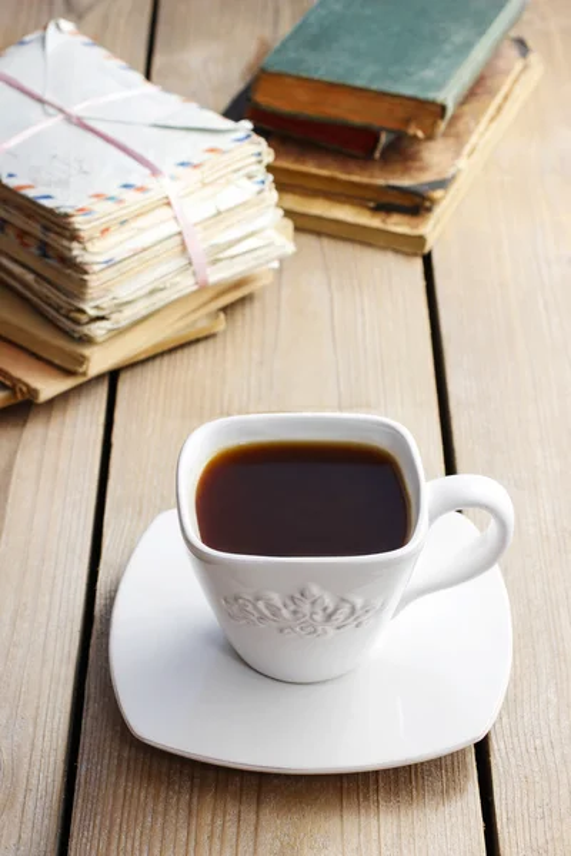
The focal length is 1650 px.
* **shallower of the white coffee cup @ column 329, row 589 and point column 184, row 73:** the white coffee cup @ column 329, row 589
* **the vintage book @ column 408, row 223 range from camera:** 85.3 centimetres
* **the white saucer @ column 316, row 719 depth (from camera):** 60.1 centimetres
